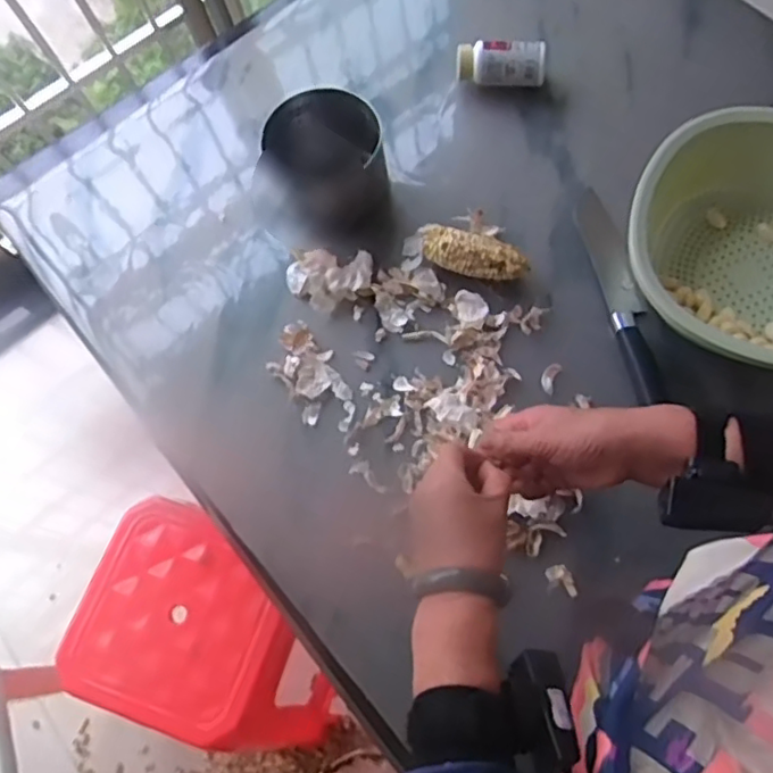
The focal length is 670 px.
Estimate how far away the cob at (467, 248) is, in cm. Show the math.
Edges: (422, 243), (528, 268)
True span ≈ 12.2 cm
Span in pixels = √((528 − 422)² + (268 − 243)²) = 109 px
Depth = focal length × true span / span in pixels = 670 × 12.2 / 109 = 75.0 cm
